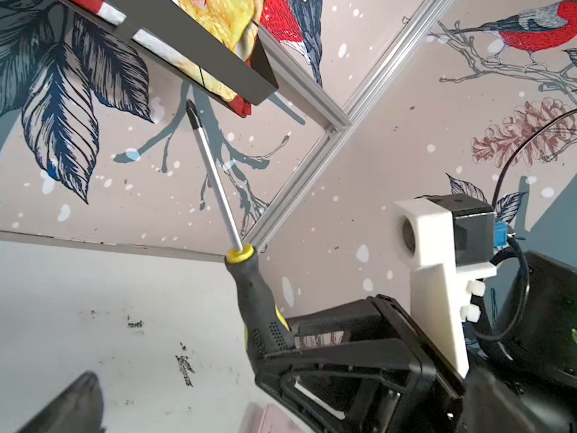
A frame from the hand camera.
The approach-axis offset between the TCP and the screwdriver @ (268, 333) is 7.5cm.
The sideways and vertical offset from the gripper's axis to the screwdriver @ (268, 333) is 0.5cm left and 6.5cm down.
